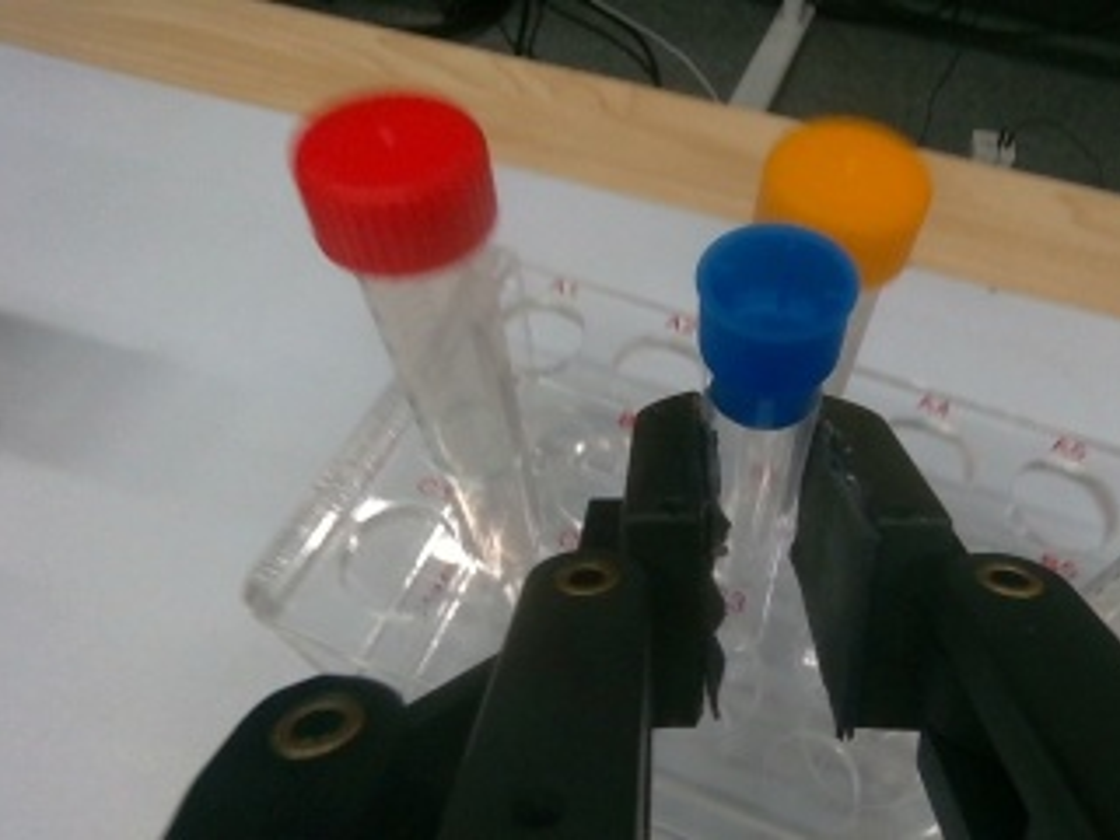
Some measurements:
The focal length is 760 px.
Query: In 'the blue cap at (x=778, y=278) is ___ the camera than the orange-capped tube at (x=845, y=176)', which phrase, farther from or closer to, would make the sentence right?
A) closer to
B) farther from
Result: A
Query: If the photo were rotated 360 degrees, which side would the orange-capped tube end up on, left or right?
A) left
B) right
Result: B
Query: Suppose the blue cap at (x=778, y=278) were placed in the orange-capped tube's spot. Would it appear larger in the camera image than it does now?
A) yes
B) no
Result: B
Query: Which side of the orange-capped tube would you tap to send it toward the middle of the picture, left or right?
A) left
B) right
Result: B
